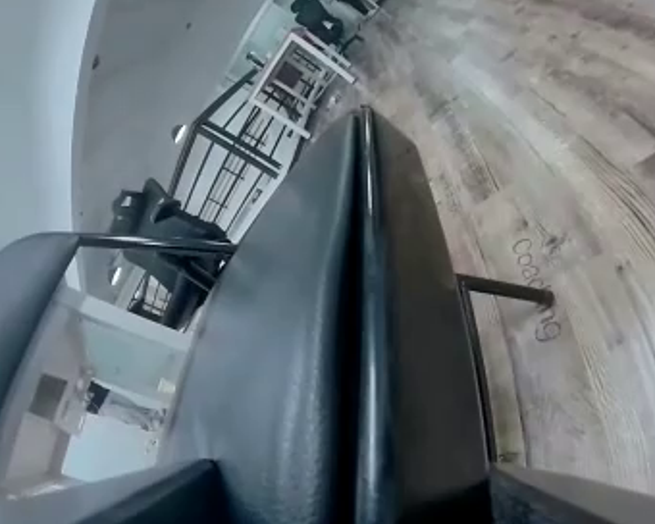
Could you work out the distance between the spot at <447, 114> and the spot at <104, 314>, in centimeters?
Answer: ~121 cm
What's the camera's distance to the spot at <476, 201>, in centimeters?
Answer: ~64 cm
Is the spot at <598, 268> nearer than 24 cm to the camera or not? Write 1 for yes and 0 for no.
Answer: 0
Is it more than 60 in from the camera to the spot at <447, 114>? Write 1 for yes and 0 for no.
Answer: 0
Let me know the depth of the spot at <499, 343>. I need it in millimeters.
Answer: ~430 mm
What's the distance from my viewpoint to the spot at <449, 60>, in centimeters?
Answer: ~117 cm
